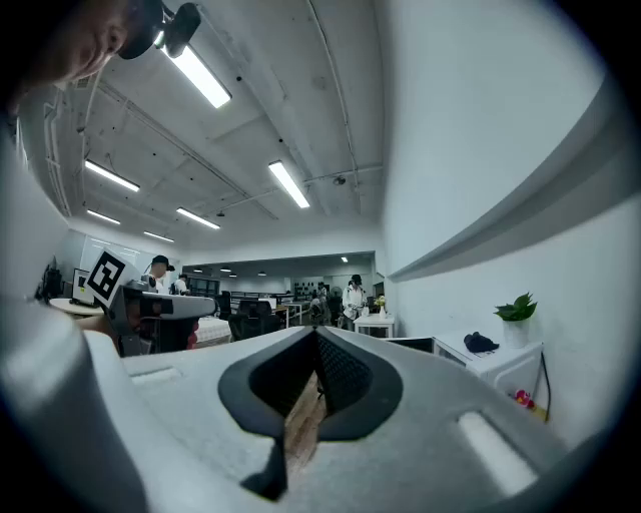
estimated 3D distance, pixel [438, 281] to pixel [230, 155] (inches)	133
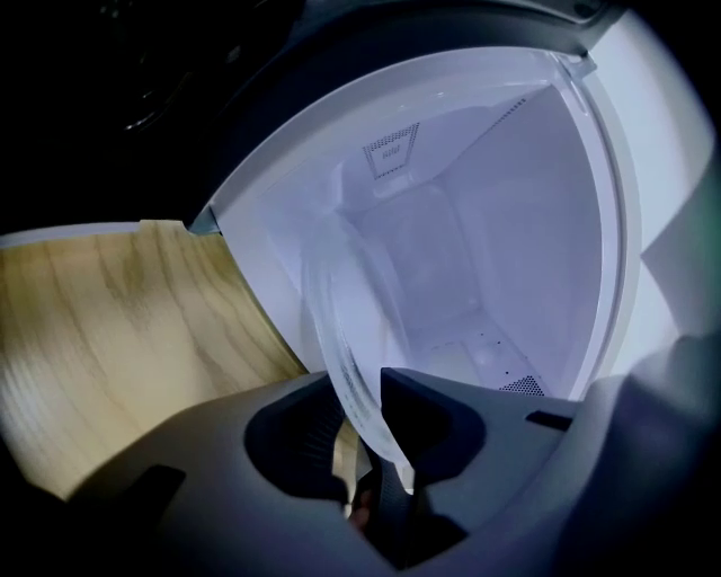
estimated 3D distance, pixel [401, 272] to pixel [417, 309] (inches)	4
